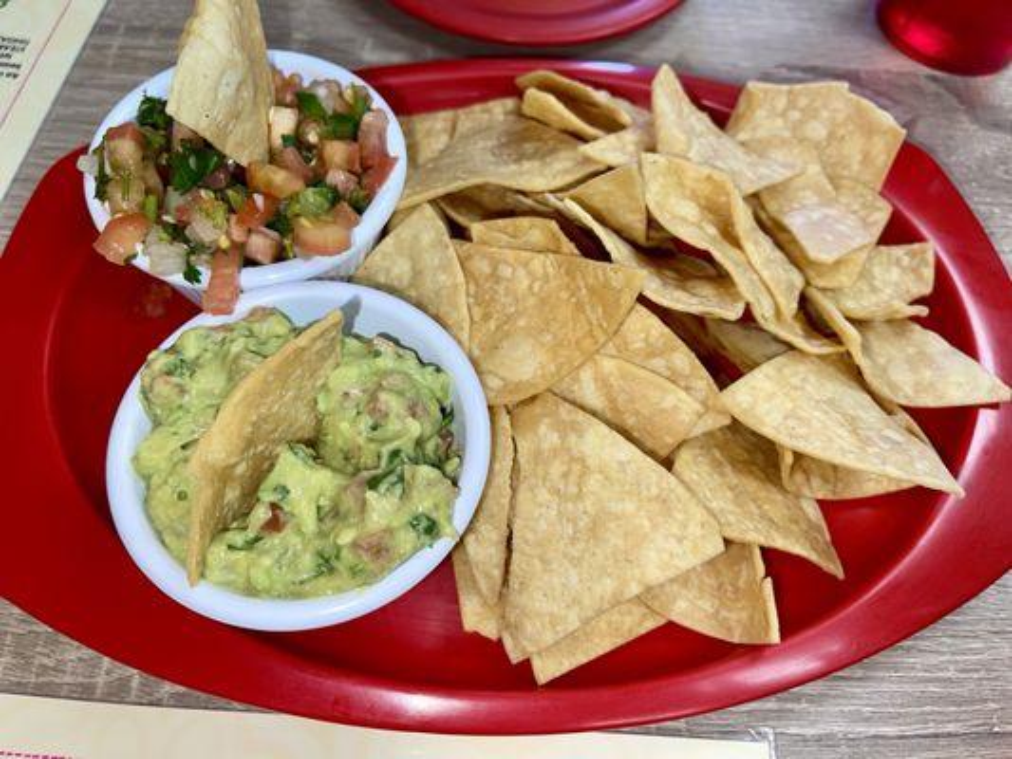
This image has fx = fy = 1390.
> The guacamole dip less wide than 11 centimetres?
yes
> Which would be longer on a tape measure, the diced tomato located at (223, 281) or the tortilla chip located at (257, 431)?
the tortilla chip
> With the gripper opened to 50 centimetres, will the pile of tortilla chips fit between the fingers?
yes
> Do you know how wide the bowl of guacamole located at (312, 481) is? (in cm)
10.3 centimetres
